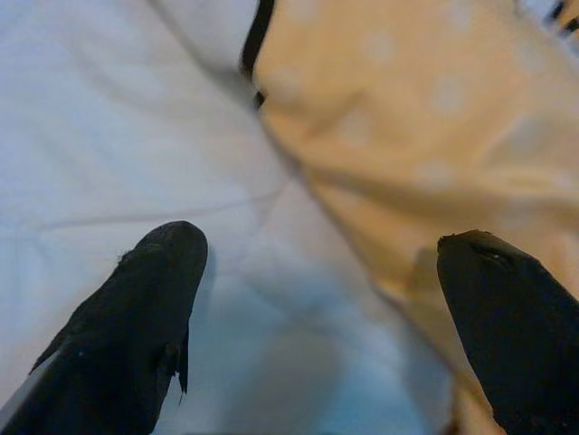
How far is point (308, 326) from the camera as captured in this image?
0.396ft

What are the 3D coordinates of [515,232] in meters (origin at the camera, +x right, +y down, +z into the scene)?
(0.068, 0.004, 0.110)

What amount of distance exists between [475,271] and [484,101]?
0.06 meters

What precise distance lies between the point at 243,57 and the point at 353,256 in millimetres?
80

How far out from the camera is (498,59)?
0.12 metres

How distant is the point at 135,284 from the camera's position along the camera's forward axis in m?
0.07

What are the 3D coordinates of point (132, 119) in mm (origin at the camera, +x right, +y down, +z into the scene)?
(-56, -36, 134)

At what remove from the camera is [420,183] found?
3.98 inches

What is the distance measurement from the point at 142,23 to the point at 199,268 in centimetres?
11.1

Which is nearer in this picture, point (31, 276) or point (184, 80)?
point (31, 276)

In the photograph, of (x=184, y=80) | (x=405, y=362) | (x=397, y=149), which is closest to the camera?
(x=397, y=149)

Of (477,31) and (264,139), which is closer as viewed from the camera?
(477,31)

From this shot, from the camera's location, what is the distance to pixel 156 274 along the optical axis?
73 mm

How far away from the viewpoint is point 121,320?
0.206 feet

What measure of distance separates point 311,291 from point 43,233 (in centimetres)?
8.6

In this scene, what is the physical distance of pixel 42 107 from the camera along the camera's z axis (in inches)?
5.06

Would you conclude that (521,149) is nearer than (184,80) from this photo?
Yes

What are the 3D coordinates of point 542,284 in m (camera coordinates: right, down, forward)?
(0.049, 0.013, 0.070)

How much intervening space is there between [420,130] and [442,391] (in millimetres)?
86

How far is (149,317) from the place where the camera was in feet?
0.22

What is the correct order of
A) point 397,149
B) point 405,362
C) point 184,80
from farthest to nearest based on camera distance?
point 184,80 → point 405,362 → point 397,149

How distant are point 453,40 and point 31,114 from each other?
141 millimetres

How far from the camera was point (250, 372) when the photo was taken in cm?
11.2
